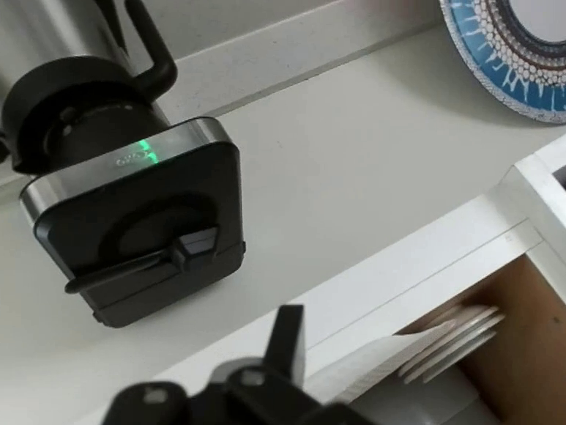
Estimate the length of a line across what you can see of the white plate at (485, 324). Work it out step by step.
Physical span: about 8.3 cm
Opposite edges: (403, 380), (499, 314)
Span in the image = sqrt((499 - 403)^2 + (380 - 314)^2) = 116 px
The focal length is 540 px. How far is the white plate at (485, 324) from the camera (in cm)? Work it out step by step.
Depth = focal length * physical span / span in the image = 540 * 8.3 / 116 = 38.6 cm
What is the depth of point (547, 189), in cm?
35.3
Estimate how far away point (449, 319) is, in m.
0.378
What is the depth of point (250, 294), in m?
0.684
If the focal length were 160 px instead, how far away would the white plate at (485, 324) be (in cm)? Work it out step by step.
Depth = focal length * physical span / span in the image = 160 * 8.3 / 116 = 11.4 cm
